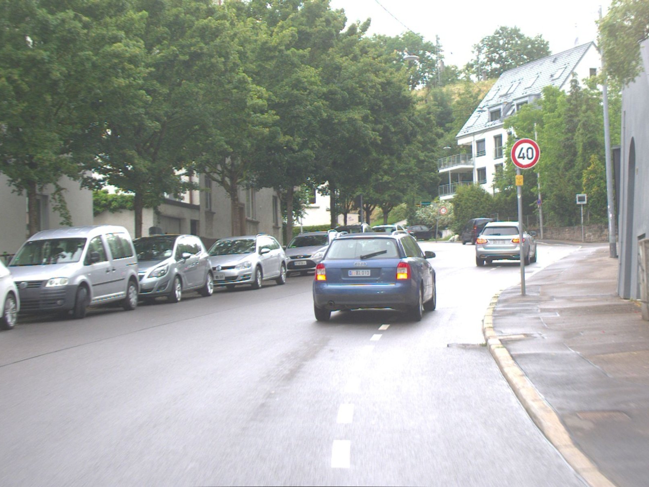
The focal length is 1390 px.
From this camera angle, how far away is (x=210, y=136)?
40.5m

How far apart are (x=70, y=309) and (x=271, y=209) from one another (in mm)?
36280

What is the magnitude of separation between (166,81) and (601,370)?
2357cm

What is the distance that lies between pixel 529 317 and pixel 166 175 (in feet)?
66.7

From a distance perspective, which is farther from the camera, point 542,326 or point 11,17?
point 11,17

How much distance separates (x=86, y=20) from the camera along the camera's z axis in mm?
29894

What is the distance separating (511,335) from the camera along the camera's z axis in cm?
1860

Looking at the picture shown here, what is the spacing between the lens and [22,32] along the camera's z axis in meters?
29.4

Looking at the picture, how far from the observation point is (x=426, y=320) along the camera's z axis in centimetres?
2191

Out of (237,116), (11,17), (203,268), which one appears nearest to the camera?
(11,17)

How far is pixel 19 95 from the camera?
29.9 metres

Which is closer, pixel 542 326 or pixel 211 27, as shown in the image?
pixel 542 326

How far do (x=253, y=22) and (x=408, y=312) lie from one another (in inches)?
1010

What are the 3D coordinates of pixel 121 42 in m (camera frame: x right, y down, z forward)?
(-4.43, -4.36, 30.22)

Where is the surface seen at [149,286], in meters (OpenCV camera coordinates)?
(-3.74, 0.92, 29.61)

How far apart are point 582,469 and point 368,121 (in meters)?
46.3

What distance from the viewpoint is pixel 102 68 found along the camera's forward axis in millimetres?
29663

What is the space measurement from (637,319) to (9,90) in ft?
47.5

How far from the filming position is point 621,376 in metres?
13.2

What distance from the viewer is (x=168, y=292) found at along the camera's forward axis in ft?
104

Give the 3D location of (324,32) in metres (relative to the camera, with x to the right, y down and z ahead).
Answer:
(0.00, -7.89, 52.29)

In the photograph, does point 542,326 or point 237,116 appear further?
point 237,116

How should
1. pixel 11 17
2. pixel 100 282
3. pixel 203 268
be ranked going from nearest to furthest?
pixel 100 282, pixel 11 17, pixel 203 268
